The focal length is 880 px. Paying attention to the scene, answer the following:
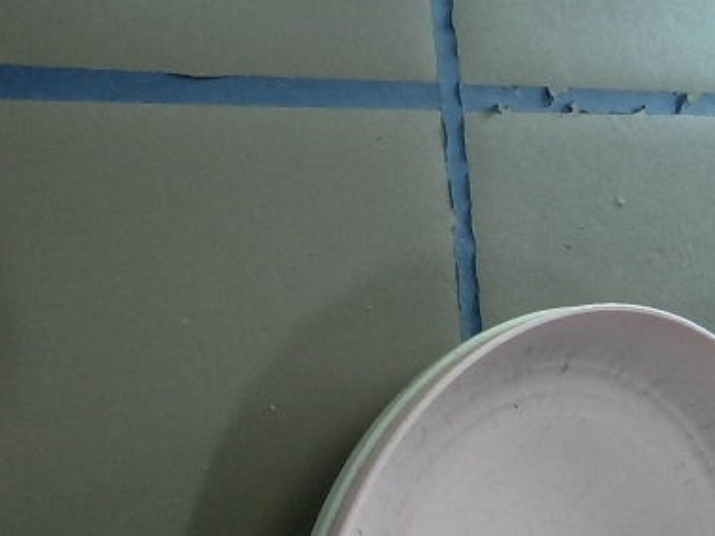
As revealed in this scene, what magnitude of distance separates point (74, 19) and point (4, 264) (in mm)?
73

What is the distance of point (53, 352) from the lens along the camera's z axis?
0.793 feet

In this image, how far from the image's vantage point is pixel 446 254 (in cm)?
31.0

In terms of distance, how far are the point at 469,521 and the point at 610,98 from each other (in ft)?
0.577

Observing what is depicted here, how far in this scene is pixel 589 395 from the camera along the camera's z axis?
312 mm

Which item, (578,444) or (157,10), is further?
(578,444)

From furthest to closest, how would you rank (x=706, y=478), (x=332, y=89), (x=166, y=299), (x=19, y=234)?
(x=706, y=478)
(x=332, y=89)
(x=166, y=299)
(x=19, y=234)

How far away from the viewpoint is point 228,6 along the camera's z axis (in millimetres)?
272

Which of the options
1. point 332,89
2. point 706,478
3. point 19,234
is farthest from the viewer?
point 706,478

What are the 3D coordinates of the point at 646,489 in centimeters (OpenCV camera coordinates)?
(10.5, 8.1, 32.9)

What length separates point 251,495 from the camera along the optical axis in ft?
0.883

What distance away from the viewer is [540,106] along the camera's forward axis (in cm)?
33.5

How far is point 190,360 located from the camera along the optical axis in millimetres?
261

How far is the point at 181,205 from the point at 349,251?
5.9 cm

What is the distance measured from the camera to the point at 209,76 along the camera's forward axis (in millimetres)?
268

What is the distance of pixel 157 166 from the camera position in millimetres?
259

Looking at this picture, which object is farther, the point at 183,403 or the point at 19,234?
the point at 183,403

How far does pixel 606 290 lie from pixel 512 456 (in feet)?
0.278

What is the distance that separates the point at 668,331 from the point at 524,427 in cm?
6.0

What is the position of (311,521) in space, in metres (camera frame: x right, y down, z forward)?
(-0.015, 0.080, 0.279)

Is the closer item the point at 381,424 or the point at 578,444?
the point at 381,424

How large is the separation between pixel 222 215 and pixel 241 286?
23mm

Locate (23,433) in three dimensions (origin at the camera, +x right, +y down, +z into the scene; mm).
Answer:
(-91, 45, 237)
